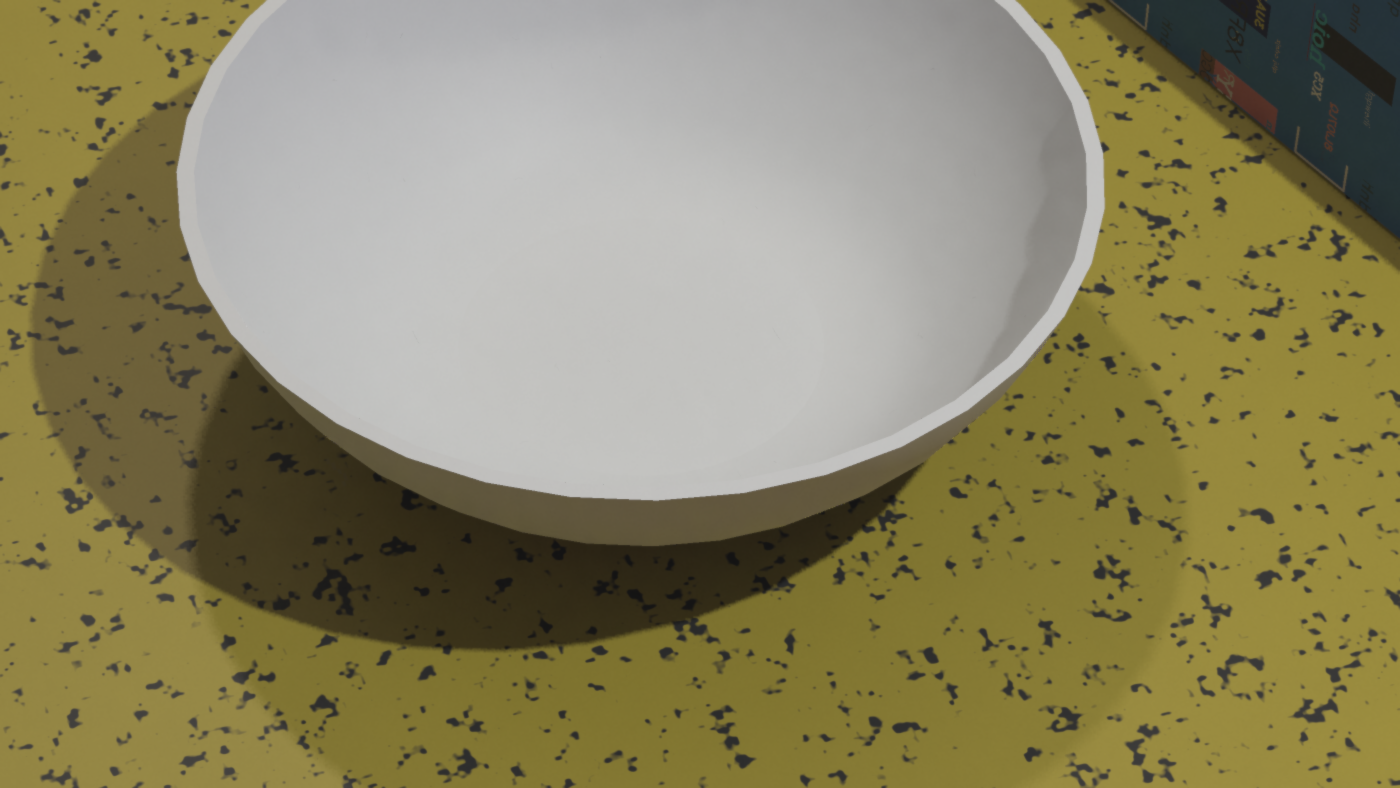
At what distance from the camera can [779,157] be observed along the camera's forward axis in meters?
0.823

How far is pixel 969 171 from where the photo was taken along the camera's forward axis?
801 millimetres

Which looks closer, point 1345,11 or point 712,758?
point 712,758

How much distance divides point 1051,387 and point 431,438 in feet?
0.372

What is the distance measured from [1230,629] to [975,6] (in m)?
0.127

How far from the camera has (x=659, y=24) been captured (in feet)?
2.715

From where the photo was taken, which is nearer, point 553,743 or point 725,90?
point 553,743

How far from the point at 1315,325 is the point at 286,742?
0.209 meters

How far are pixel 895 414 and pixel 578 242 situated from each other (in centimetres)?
7.7

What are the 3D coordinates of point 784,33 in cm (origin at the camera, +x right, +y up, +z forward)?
(1.6, 6.8, 82.4)

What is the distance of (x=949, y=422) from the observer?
0.723m

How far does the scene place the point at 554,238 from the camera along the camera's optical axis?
816 mm

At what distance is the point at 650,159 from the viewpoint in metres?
0.827

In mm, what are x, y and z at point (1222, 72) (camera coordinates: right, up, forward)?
(101, 62, 848)

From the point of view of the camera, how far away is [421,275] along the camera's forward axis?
80.6 centimetres

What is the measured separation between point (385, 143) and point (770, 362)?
8.4 cm

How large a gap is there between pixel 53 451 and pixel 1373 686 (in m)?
0.236

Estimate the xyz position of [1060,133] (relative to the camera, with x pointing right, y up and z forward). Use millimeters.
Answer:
(64, 46, 779)

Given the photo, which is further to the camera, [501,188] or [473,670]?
[501,188]

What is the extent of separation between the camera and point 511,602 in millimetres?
757

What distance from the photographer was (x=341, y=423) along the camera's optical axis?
72.0 cm
